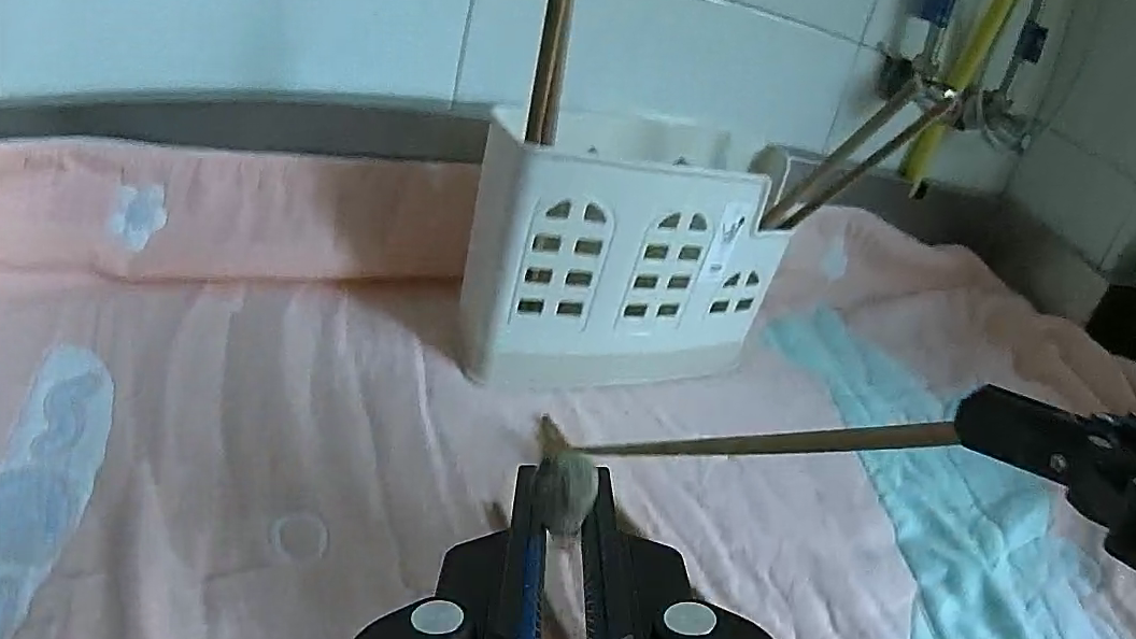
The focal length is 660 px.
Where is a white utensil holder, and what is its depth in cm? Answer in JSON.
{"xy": [621, 258], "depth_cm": 34.9}
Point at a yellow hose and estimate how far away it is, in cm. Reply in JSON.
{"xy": [991, 25], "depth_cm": 48.1}
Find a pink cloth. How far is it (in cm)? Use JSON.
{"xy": [298, 457], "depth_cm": 29.3}
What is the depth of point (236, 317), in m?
0.36
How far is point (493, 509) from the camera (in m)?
0.30
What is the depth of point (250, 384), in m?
0.32
